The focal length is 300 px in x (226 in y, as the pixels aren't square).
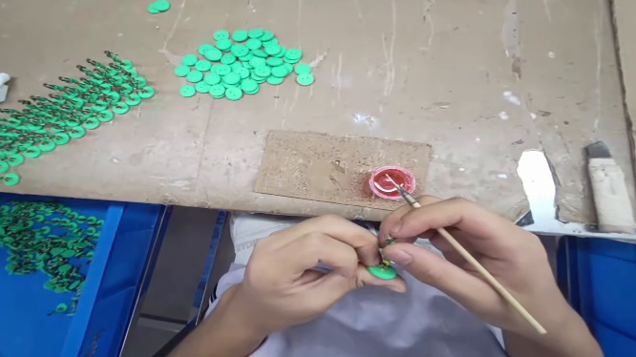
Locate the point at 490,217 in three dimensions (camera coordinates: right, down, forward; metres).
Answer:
(0.092, 0.027, 0.174)

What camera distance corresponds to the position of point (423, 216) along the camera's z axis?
0.18 metres

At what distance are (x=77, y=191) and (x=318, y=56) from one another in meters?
0.32

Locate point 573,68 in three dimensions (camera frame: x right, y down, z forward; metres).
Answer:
(0.253, -0.145, 0.305)

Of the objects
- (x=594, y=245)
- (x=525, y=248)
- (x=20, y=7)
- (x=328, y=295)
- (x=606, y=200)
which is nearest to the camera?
(x=525, y=248)

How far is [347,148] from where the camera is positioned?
30.1 cm

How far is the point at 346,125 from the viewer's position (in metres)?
0.30

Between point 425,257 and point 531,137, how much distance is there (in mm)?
218

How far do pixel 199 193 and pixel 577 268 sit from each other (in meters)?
0.58

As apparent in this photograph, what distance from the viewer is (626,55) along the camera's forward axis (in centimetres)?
30.3

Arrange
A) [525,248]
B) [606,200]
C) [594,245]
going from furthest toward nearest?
[594,245]
[606,200]
[525,248]

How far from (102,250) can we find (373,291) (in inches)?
14.09

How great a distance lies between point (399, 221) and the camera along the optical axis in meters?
0.19

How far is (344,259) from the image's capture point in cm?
17.5

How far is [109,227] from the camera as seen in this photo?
409 mm

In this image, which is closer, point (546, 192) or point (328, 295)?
point (328, 295)

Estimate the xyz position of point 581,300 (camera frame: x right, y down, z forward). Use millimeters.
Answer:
(391, 237, 510)

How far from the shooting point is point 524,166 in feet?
0.99

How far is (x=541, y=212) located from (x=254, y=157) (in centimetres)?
27.7

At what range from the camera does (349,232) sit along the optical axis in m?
0.19

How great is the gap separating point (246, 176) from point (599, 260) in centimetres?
54.1

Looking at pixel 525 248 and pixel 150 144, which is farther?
pixel 150 144

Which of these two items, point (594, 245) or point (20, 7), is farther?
point (594, 245)
